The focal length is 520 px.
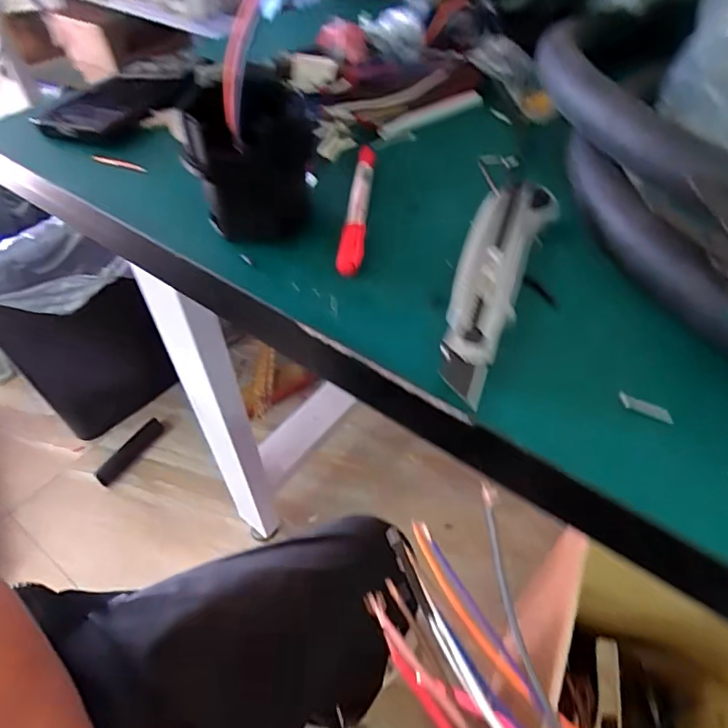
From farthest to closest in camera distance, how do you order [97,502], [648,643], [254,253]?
[97,502] > [648,643] > [254,253]

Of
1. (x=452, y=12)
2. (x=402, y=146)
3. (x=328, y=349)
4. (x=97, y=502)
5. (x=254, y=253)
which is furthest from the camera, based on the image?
(x=97, y=502)

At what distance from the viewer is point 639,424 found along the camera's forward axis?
238 mm

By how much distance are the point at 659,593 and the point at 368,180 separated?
2.254 feet

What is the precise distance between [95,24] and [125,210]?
1270mm

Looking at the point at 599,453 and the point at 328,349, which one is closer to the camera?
the point at 599,453

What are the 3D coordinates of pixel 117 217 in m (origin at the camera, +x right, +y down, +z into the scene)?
(-0.162, -0.096, 0.341)

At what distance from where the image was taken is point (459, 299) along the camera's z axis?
265 mm

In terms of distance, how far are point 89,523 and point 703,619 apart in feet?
3.578

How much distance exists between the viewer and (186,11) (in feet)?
2.766

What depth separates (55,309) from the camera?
82.9 centimetres

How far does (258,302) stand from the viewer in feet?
0.960

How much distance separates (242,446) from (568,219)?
540mm

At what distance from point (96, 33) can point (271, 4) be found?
2.834ft

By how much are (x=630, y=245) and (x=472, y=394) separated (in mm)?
147

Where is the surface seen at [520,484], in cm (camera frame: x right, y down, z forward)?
(7.4, 5.7, 24.6)

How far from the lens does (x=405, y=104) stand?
0.413m

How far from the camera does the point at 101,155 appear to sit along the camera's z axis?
1.269 feet

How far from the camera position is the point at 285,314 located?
283 mm

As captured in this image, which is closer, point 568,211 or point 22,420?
point 568,211

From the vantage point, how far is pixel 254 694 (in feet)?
1.457

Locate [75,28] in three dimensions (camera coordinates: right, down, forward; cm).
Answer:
(-73.7, -85.8, 132.5)
